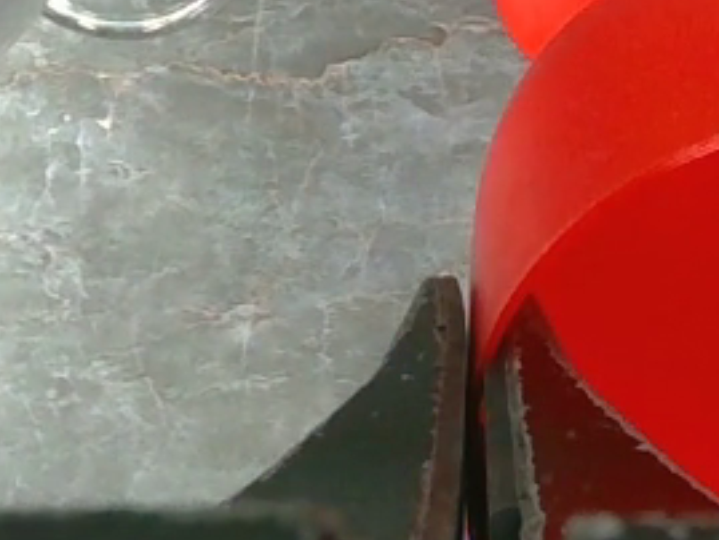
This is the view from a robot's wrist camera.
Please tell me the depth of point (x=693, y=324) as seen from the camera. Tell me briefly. Looking through the camera, point (x=693, y=324) is about 17.0 cm away.
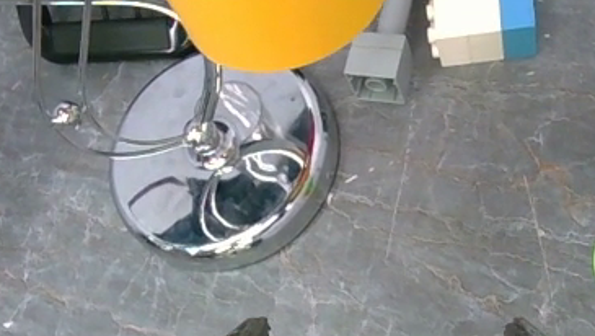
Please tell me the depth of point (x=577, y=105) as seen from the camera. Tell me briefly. Looking through the camera, point (x=577, y=105) is about 39.9 cm away.
